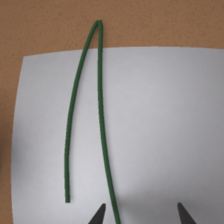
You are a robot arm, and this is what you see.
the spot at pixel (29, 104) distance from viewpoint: 21.2 centimeters
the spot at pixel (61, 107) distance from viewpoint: 20.2 centimeters
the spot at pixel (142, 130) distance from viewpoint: 18.0 centimeters
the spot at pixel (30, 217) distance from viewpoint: 18.9 centimeters
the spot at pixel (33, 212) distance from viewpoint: 18.9 centimeters
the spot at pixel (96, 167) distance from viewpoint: 18.3 centimeters
